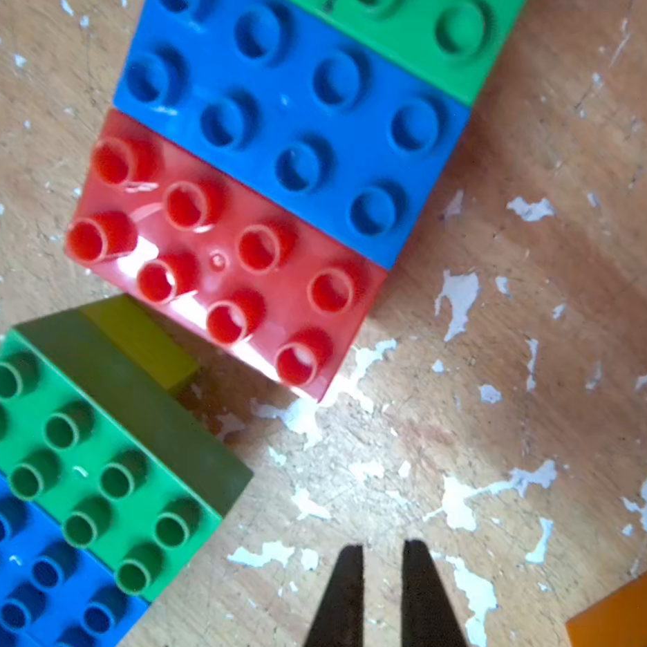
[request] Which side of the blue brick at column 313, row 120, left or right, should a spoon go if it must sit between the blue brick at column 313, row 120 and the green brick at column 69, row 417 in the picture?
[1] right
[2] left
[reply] [2]
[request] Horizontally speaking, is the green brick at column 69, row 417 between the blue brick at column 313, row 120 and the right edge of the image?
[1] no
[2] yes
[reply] [1]
